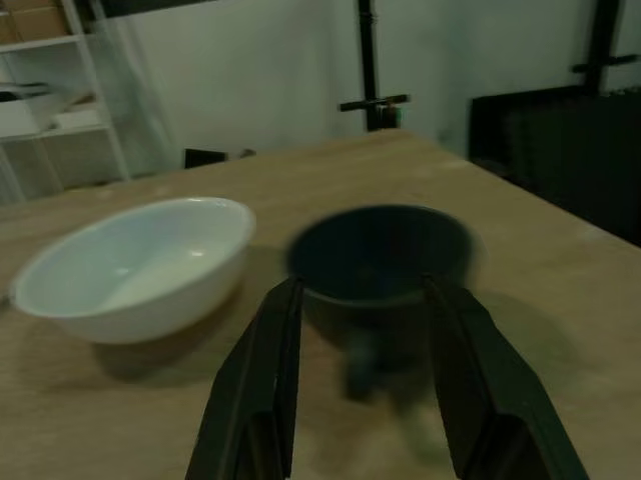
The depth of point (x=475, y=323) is 0.080 metres.
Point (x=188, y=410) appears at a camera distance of 0.201 metres.
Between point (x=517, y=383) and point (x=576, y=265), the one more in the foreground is point (x=517, y=383).
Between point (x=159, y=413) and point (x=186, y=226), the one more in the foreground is point (x=159, y=413).
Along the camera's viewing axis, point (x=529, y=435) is 0.062 metres out.
